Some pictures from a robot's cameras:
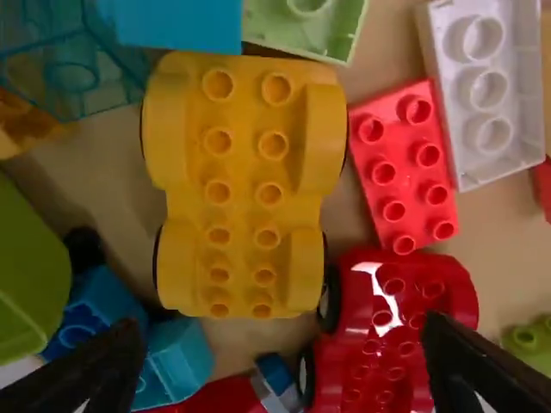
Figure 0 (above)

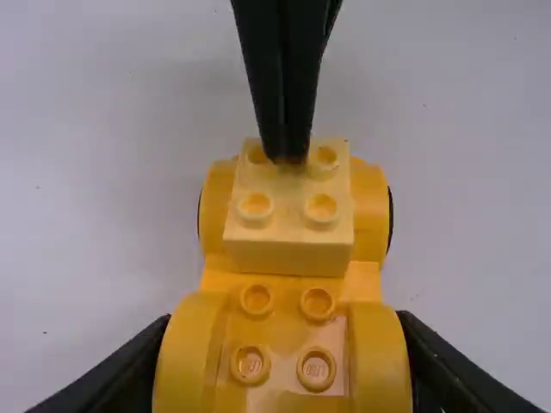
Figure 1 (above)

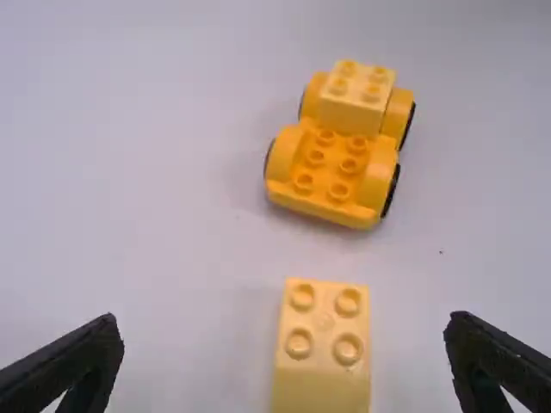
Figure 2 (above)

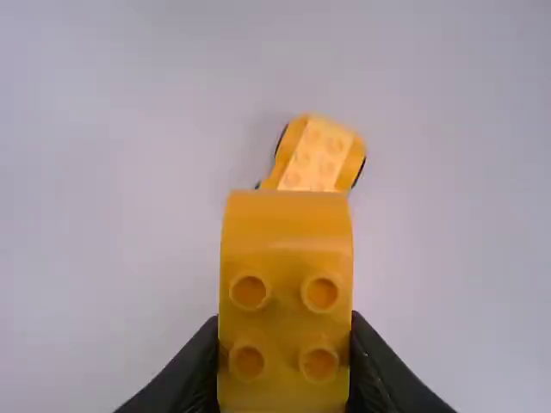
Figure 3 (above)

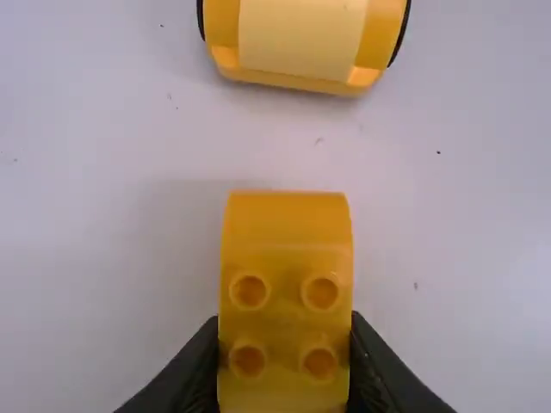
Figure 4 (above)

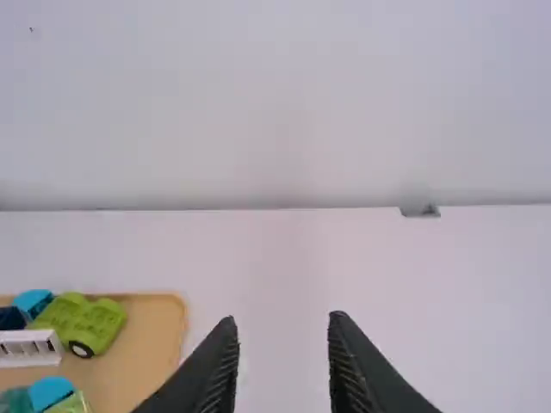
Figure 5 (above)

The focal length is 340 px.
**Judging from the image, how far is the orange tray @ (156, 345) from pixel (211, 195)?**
about 10.9 inches

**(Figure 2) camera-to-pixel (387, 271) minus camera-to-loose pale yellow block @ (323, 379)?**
about 1.7 inches

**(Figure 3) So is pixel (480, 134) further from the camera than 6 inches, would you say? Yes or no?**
yes

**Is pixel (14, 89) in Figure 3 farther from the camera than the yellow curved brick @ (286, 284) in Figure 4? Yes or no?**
yes

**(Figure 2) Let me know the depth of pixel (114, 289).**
about 5.8 inches

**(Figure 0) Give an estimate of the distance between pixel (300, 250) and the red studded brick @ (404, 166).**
about 1.9 inches

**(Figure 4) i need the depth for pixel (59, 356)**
about 4.5 inches

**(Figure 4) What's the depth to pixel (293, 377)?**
about 3.1 inches

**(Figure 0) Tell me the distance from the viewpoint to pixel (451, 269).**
about 5.4 inches

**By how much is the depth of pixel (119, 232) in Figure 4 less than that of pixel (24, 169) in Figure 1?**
1.2 inches

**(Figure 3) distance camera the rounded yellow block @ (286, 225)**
about 3.2 inches

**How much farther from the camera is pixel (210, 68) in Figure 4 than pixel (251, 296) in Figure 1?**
1.1 inches

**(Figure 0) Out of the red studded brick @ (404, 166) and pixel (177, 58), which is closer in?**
pixel (177, 58)

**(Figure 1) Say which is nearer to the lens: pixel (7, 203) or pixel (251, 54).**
pixel (251, 54)

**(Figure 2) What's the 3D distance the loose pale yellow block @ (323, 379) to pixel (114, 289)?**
about 3.9 inches

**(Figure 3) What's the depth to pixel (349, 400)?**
about 3.2 inches

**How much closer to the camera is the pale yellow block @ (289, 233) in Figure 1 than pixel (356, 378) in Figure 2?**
0.9 inches

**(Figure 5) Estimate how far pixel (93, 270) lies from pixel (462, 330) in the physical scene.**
about 19.4 inches

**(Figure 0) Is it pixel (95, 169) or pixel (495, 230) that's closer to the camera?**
pixel (95, 169)

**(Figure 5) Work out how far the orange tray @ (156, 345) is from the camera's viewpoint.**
about 14.9 inches

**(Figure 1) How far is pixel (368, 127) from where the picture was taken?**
about 6.2 inches

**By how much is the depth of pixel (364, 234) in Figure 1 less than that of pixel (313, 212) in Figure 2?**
2.2 inches

